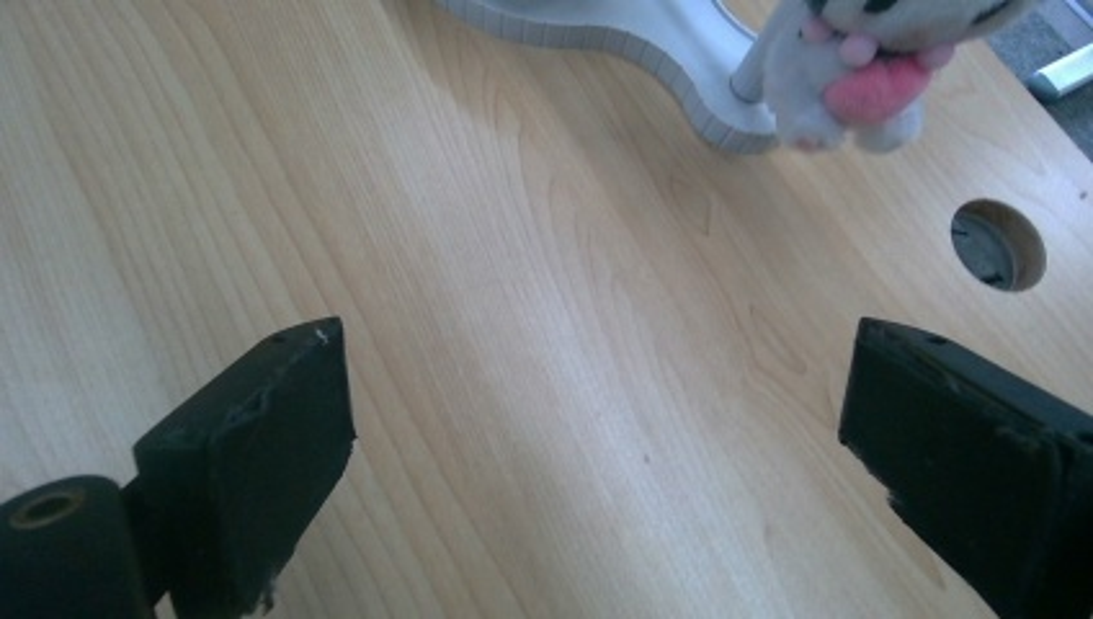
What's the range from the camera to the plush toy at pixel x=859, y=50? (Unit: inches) 7 inches.
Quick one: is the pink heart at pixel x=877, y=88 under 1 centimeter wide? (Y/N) N.
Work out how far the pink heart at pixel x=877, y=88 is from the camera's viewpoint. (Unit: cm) 19 centimeters.
